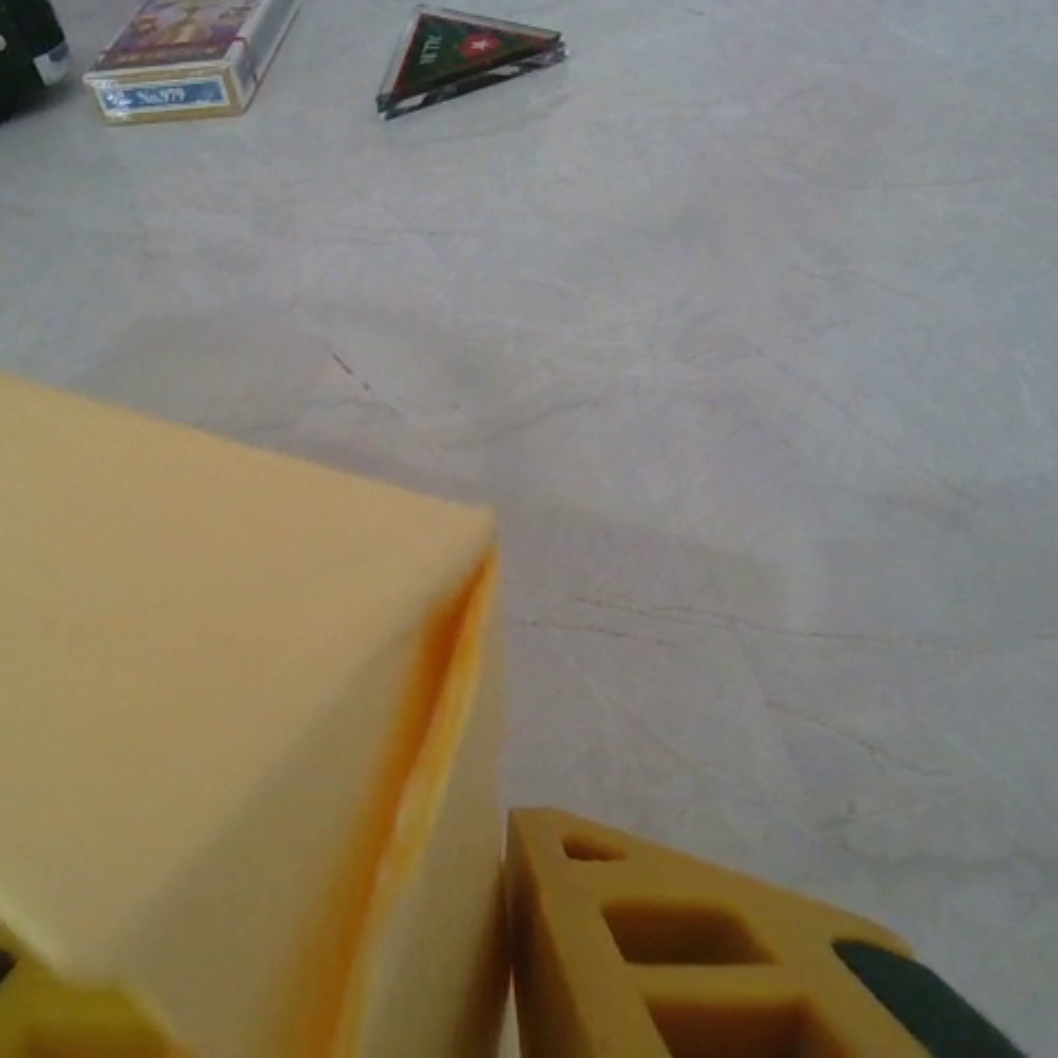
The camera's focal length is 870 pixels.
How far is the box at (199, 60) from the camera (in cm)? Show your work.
Real size ≈ 6.5 cm
Edges: (98, 60), (270, 60)
Apparent size = 270 - 98 = 172 px
Depth = focal length × real size / apparent size = 870 × 6.5 / 172 = 32.9 cm
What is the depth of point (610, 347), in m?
0.216
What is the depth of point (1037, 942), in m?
0.127
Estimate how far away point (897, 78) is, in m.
0.266
